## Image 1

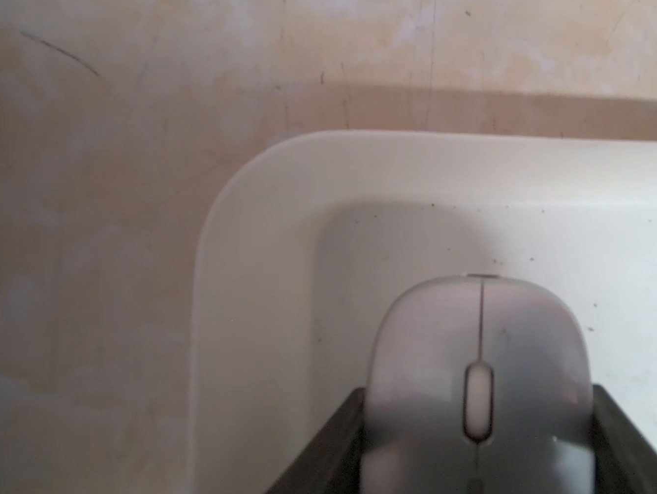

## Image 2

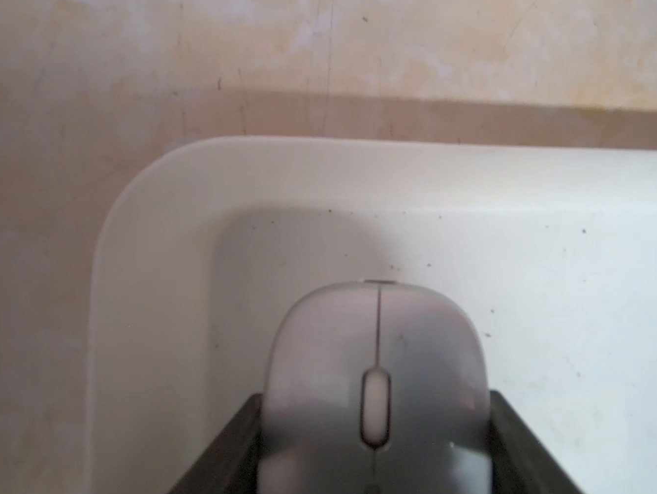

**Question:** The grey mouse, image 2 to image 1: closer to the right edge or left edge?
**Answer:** right edge

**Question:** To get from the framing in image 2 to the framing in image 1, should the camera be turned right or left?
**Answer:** left

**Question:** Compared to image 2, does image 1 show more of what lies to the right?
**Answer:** no

